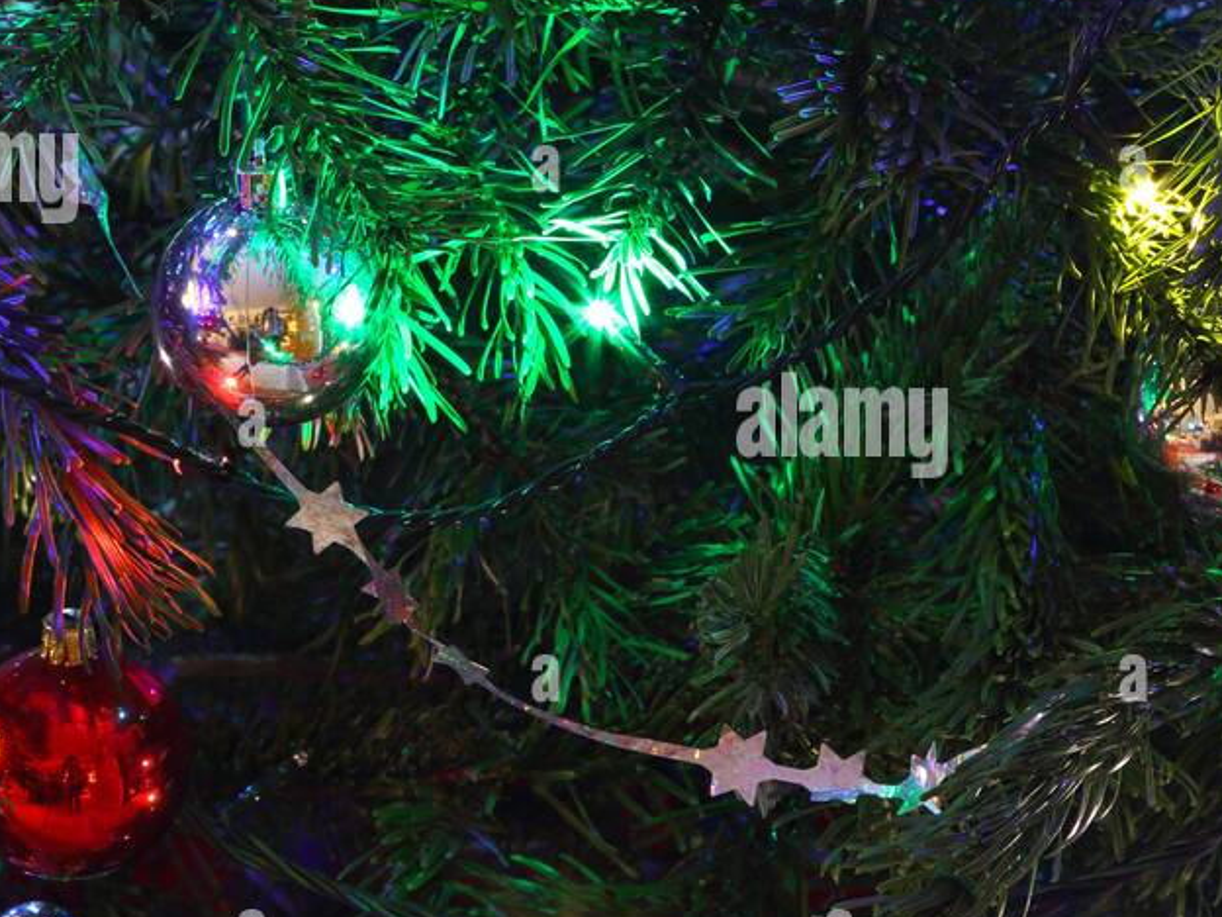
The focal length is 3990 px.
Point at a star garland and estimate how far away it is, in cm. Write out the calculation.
Location: (713, 761)
Endpoints: (257, 455), (937, 804)
Size in the image = sqrt((937 - 257)**2 + (804 - 455)**2) = 764 px
Actual size ~ 20.3 cm
Depth = focal length * actual size / size in the image = 3990 * 20.3 / 764 = 106.0 cm
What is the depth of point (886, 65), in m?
1.058
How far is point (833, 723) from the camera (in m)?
1.109
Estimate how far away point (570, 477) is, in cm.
110.9
